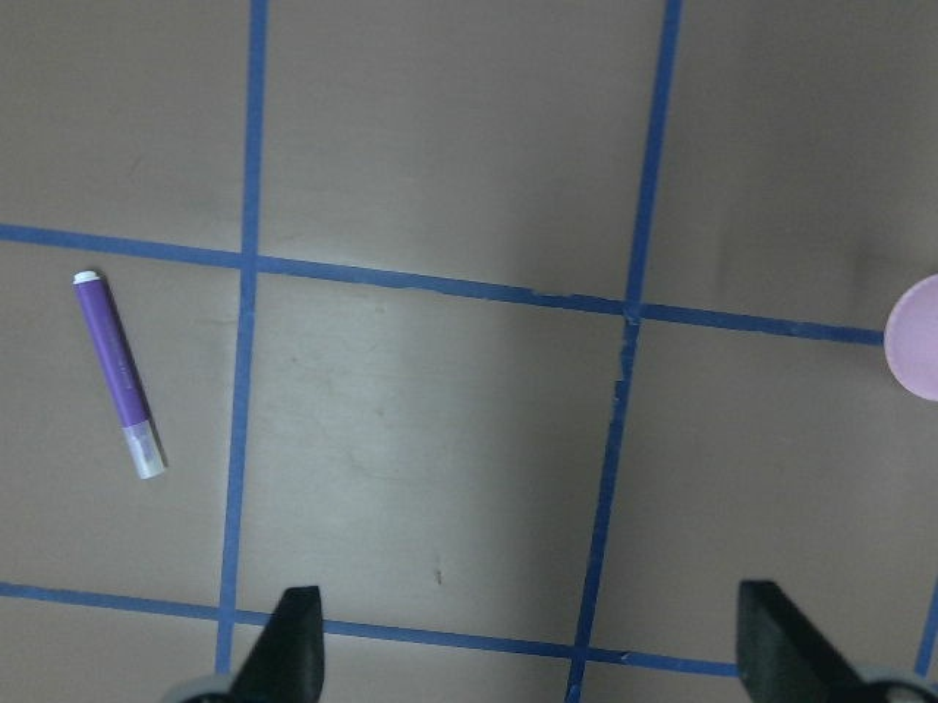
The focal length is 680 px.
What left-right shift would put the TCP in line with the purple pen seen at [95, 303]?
left: 245 mm
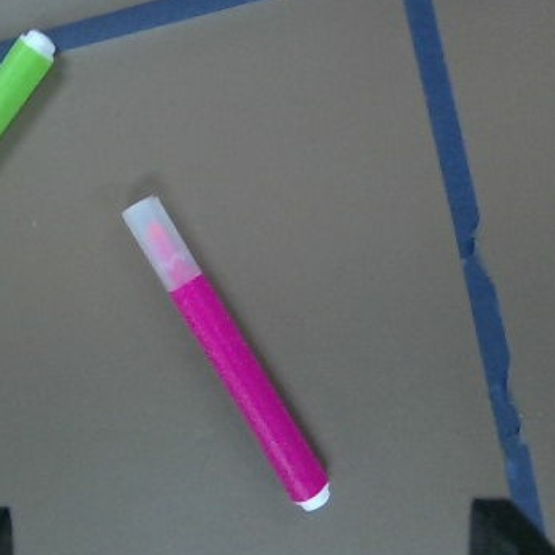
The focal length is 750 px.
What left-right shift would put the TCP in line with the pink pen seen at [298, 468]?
right: 31 mm
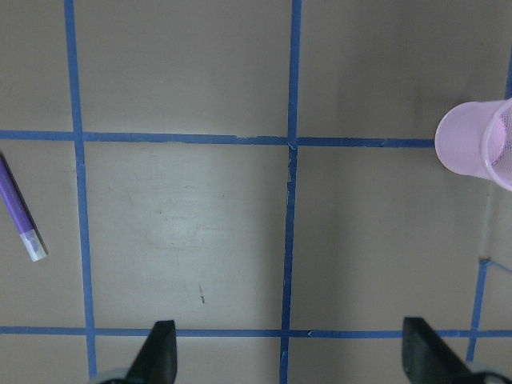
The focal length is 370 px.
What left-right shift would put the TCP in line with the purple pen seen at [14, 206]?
left: 290 mm
